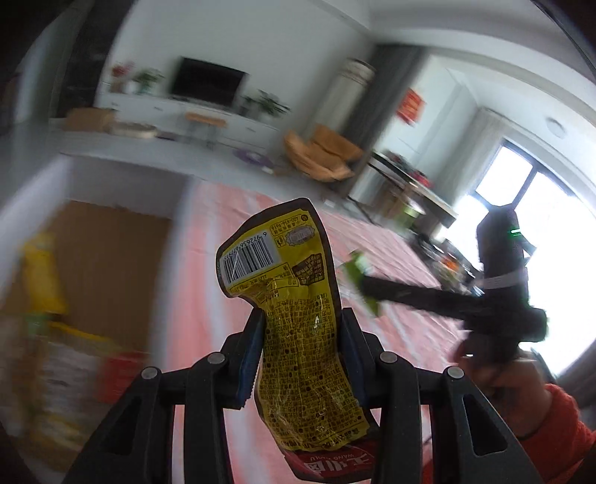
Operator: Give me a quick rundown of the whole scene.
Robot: A black two-jaw gripper is holding up a crinkled yellow packet over a table with a pink striped cover, next to an open box with more packaged items in it. On the right, a person in a red-orange sleeve holds another black gripper device. Behind is a bright living room with a TV on a white cabinet, a brown chair and a large window.
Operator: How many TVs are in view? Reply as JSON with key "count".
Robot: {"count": 1}
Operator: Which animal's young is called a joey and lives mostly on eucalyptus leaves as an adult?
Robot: The koala
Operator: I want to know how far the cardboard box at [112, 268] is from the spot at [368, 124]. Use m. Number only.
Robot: 2.82
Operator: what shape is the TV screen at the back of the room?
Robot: It's a wide rectangle, tilted in this view.
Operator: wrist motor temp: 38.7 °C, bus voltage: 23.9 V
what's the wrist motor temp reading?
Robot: 38.7 °C
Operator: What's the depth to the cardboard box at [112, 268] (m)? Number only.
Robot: 0.22
